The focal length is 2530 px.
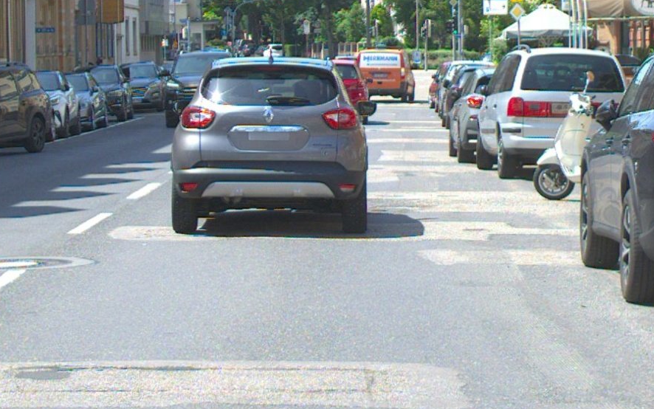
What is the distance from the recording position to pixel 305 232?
74.3ft

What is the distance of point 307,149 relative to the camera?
21.6 meters

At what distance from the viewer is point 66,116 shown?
153 ft

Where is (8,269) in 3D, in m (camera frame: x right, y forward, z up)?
(-2.43, 19.25, -0.49)

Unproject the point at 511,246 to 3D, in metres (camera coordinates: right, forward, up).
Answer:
(1.55, 21.28, -0.34)

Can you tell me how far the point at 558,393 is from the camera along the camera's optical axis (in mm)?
12008

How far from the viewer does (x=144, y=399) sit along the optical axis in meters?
11.8

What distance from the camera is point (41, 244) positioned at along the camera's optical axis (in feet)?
71.2

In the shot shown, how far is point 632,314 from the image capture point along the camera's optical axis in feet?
51.2

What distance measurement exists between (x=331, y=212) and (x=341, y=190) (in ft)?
2.96

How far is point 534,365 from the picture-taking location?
13.0m

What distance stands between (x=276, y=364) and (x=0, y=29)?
56.8m

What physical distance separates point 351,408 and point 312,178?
1017cm

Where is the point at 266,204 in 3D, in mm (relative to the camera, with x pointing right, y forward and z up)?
(-522, 21854, 4)

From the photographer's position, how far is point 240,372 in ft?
41.8

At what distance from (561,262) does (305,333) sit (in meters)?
5.16
